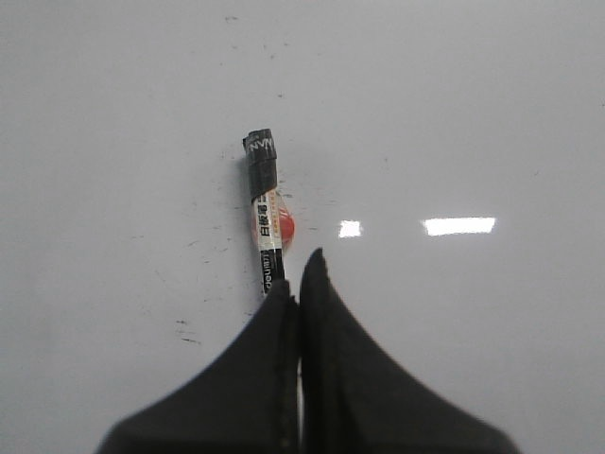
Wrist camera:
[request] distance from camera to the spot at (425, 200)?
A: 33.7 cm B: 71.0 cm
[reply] A
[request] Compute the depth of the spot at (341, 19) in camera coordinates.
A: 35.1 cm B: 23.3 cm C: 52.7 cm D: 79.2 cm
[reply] A
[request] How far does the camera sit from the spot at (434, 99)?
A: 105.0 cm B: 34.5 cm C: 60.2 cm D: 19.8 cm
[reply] B
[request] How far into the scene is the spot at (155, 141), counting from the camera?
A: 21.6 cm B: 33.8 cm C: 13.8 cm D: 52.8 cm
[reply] B
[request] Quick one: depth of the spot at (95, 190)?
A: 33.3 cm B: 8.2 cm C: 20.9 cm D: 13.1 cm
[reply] A
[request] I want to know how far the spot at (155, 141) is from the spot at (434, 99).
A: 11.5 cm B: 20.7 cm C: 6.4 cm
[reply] B
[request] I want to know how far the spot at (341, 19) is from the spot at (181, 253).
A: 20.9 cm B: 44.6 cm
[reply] A
